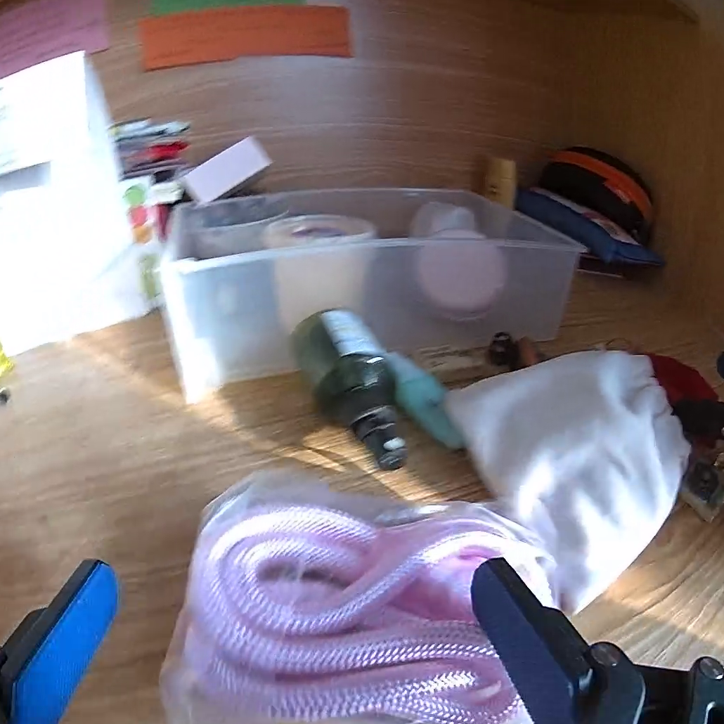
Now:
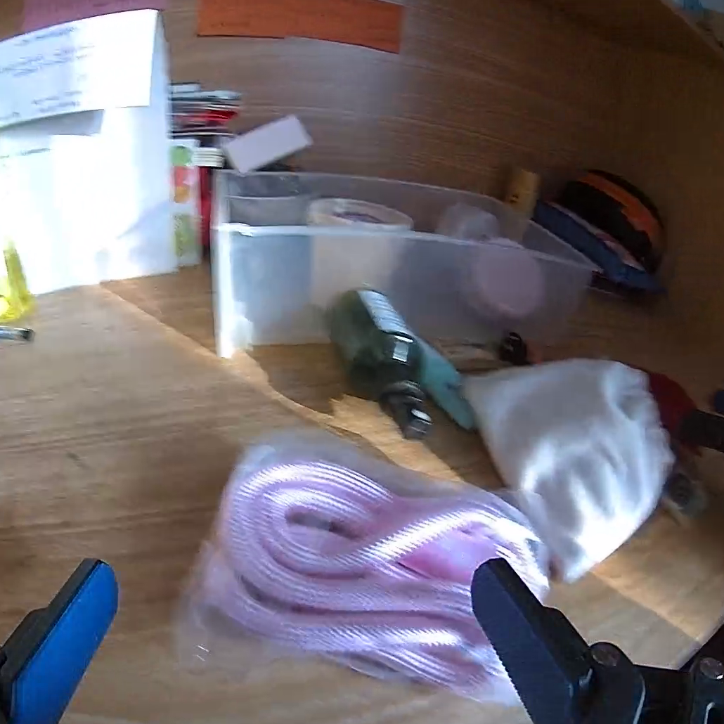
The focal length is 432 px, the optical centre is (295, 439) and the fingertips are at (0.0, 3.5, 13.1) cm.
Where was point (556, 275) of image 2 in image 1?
[529, 263]
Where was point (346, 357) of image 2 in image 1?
[312, 387]
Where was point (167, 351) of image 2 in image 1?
[135, 400]
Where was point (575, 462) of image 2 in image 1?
[577, 473]
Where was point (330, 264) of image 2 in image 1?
[292, 288]
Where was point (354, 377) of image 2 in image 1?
[325, 407]
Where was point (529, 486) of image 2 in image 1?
[528, 505]
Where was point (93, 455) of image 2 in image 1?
[67, 515]
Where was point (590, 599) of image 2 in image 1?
[611, 626]
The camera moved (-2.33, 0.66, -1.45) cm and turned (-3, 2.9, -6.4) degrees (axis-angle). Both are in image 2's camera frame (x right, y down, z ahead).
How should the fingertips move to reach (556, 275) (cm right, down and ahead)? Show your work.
Match in image 1: (529, 263)
Lens distortion: too large to triangulate
Depth ≈ 23.2 cm
Right of the camera ≈ 17.2 cm
Down from the camera ≈ -10.8 cm
Offset = (right, down, depth) − fingertips = (17.2, -10.8, 23.2) − (0.0, 3.5, 13.1) = (17.2, -14.3, 10.1) cm
Is that point where the fingertips would close? no
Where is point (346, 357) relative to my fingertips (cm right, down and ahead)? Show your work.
Match in image 1: (312, 387)
Lens distortion: small
Corrected for the turn = (312, 387) rotated by (3, -2.9, 6.4) degrees = (297, 365)
Parallax in x = 297 − 346 = -49 px
Pixels from centre = 297 − 295 = 2 px
Depth = (focal length × move right − pixels from centre × move ahead) ÷ parallax = (432 × (-2.33) − 2 × (-1.45)) ÷ (-49) = (-1006.56 − (-2.9)) ÷ (-49) = -1003.66 ÷ (-49) = 20.5 cm
Right of the camera = (x − centre x) × depth ÷ focal length = (346 − 295) × 20.5 ÷ 432 = 2.4 cm
Down from the camera = (y − centre y) × depth ÷ focal length = (357 − 439) × 20.5 ÷ 432 = -3.9 cm
Offset = (right, down, depth) − fingertips = (2.4, -3.9, 20.5) − (0.0, 3.5, 13.1) = (2.4, -7.4, 7.4) cm
Is that point where the fingertips would close? no
